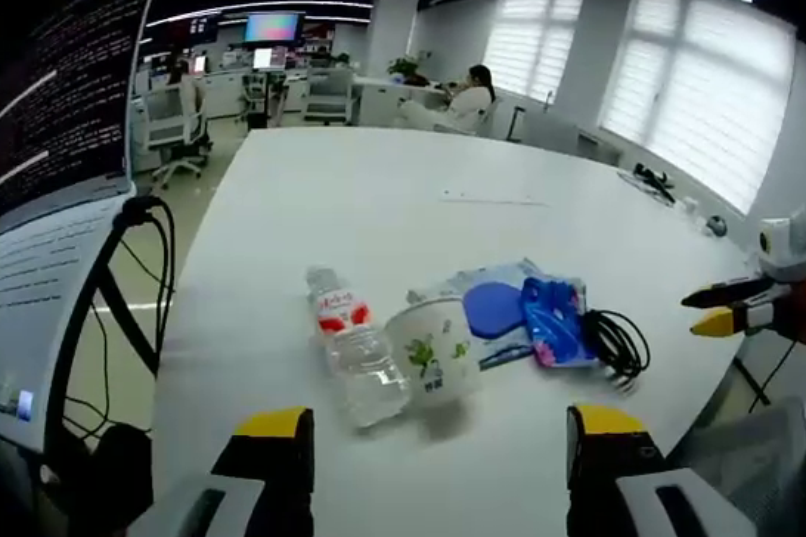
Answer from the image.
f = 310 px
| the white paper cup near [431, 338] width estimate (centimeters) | 6.2 |
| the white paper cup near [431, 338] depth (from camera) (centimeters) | 24.2 |
